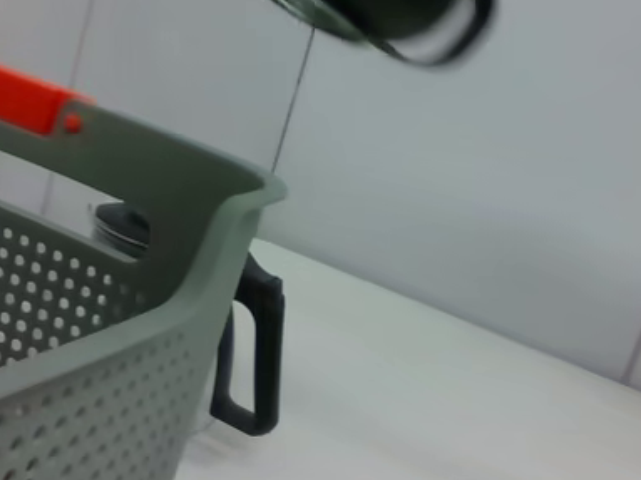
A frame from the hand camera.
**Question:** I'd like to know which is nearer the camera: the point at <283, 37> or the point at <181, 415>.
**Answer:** The point at <181, 415>.

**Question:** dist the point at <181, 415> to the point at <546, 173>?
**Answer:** 633 mm.

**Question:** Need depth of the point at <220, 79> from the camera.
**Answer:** 880 mm.

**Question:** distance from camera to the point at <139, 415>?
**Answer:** 357 mm.

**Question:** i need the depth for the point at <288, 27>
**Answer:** 967 mm.

